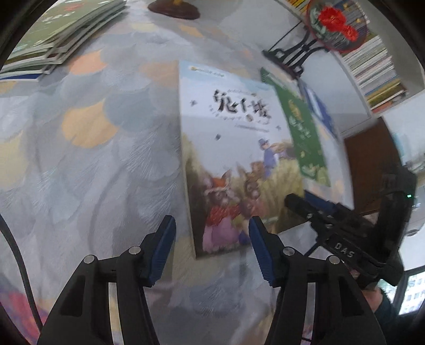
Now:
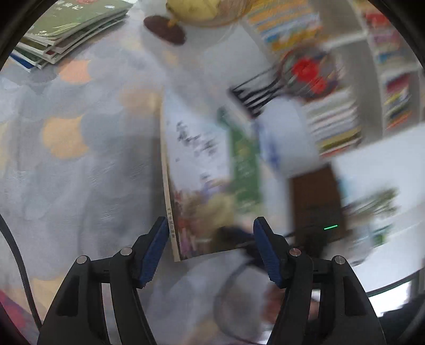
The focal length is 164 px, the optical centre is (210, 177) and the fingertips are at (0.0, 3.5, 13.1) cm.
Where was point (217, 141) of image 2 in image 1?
[268, 102]
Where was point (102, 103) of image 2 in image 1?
[125, 82]
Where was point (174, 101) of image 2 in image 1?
[207, 67]
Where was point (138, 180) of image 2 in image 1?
[182, 156]
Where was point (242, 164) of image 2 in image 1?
[300, 123]
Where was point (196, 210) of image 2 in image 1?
[257, 186]
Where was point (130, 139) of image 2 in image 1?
[165, 112]
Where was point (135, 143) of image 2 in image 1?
[172, 114]
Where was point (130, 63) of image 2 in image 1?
[147, 41]
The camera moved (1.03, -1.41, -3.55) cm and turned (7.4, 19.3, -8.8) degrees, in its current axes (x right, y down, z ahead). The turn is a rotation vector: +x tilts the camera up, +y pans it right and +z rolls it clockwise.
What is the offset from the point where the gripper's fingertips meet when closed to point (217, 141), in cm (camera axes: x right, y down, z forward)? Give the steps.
Match in image 1: (268, 102)
Lens distortion: too large to triangulate
Depth ≈ 31.6 cm
Right of the camera = (x - centre x) * depth / focal length = (217 - 210) * 31.6 / 164 = 1.3 cm
Down from the camera = (y - centre y) * depth / focal length = (141 - 177) * 31.6 / 164 = -6.9 cm
From the fingertips = (right, down, depth) - fingertips = (1.3, -6.9, 31.6) - (0.0, 3.5, 13.1) = (1.3, -10.4, 18.5) cm
Between the fingers? no
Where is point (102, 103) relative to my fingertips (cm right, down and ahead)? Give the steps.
Match in image 1: (125, 82)
Lens distortion: too large to triangulate
Depth ≈ 15.4 cm
Right of the camera ≈ -13.3 cm
Down from the camera ≈ -9.1 cm
From the fingertips = (right, down, depth) - fingertips = (-13.3, -9.1, 15.4) - (0.0, 3.5, 13.1) = (-13.3, -12.6, 2.3) cm
Between the fingers? no
